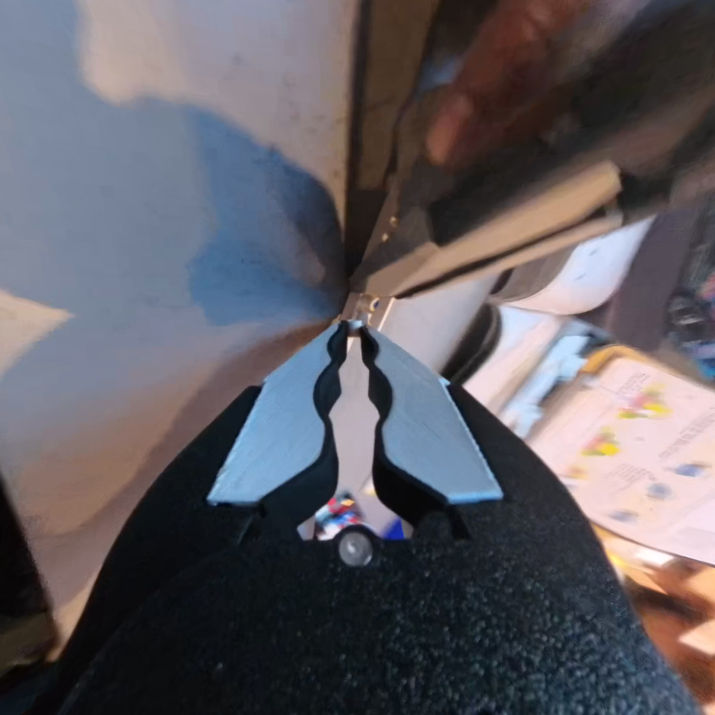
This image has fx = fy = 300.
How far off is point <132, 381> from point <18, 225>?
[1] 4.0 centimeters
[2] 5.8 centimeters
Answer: 2
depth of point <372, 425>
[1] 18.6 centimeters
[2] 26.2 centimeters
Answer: 2
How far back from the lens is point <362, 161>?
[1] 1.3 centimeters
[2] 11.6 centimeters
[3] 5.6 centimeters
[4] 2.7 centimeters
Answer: 2
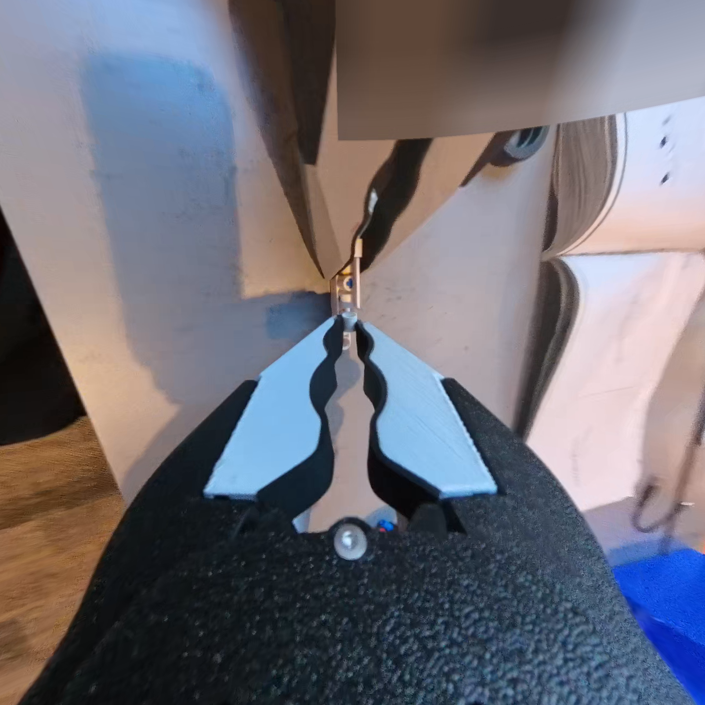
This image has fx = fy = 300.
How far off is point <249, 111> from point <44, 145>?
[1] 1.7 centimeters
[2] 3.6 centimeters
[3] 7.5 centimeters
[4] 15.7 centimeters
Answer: 3
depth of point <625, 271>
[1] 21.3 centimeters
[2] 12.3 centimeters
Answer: 1
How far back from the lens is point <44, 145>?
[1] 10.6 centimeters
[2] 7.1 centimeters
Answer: 1
